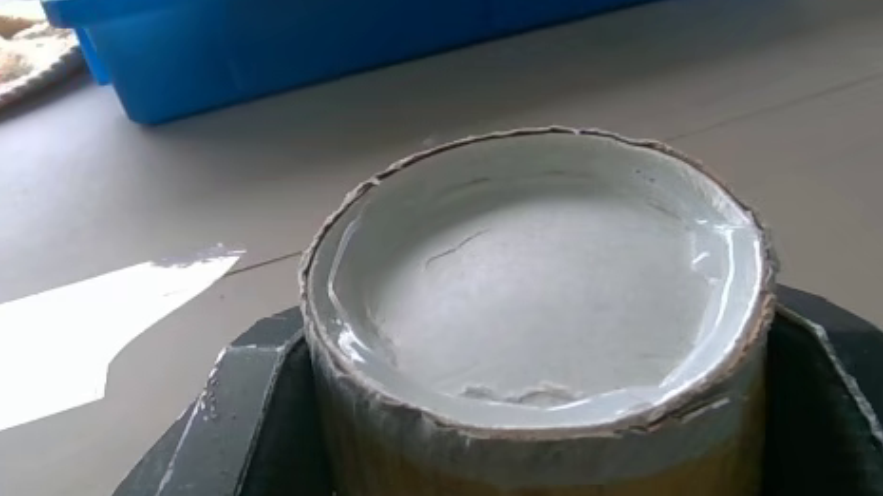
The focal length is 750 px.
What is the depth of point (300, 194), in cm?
24.9
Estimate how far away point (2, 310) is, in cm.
21.3
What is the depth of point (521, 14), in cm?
31.9
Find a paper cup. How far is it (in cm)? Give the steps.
Pixel: (540, 305)
Opposite edges: (327, 433), (762, 426)
Size in pixels = √((762 − 327)² + (433 − 426)²) = 435 px
Actual size ≈ 4.5 cm
Distance = focal length × actual size / size in pixels = 750 × 4.5 / 435 = 7.8 cm
